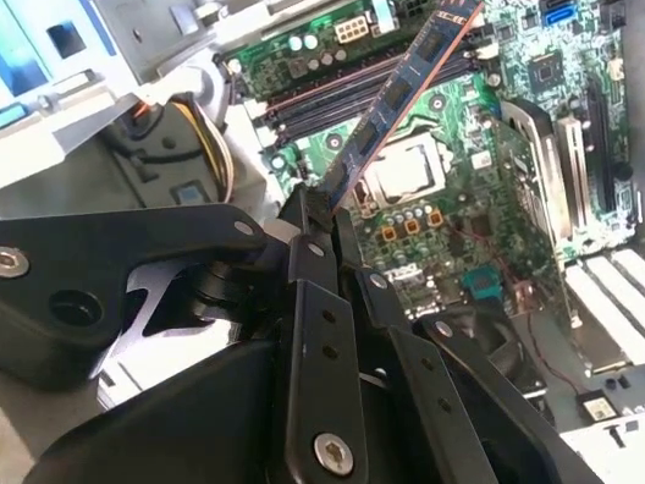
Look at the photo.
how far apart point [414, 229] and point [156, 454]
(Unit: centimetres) 33.1
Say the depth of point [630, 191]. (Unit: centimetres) 36.9
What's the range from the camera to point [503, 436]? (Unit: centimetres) 9.3
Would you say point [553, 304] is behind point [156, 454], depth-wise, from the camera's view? Yes
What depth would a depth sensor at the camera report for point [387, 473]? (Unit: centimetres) 7.2
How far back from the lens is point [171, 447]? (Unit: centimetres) 6.0
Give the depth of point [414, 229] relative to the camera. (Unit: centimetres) 37.4
